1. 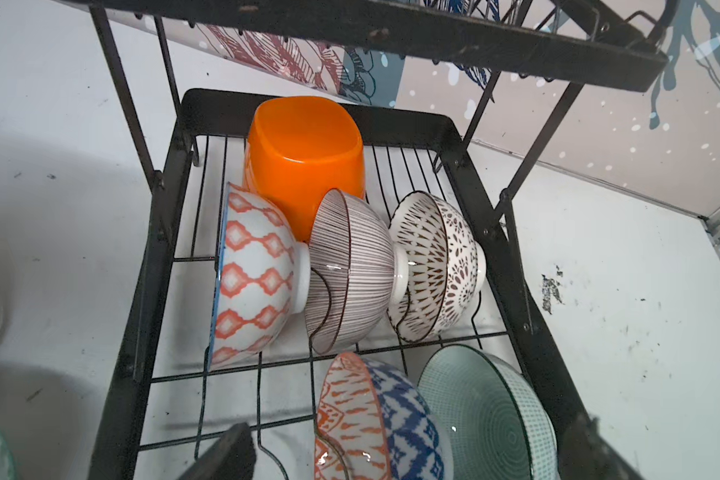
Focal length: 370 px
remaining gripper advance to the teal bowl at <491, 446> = 3.3 inches
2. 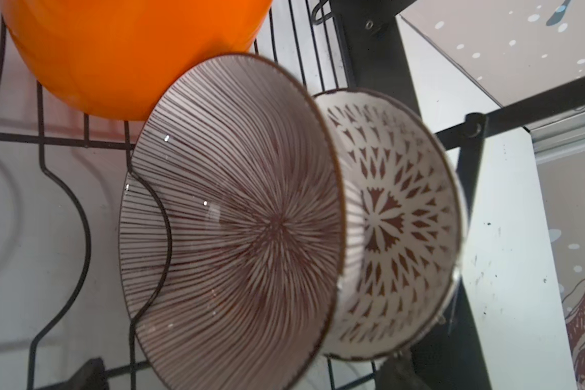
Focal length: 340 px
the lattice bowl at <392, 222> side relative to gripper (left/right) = Right
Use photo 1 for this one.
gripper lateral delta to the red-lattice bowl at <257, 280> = 3.4 inches to the left
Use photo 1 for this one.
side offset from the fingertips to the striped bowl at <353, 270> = 1.3 inches to the left
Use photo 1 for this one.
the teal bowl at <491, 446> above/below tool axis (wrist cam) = 4.9 inches down
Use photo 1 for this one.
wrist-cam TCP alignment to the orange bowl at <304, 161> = 3.1 inches to the left, 0.0 inches up
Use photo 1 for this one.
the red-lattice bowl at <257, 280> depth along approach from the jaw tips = 4.6 inches
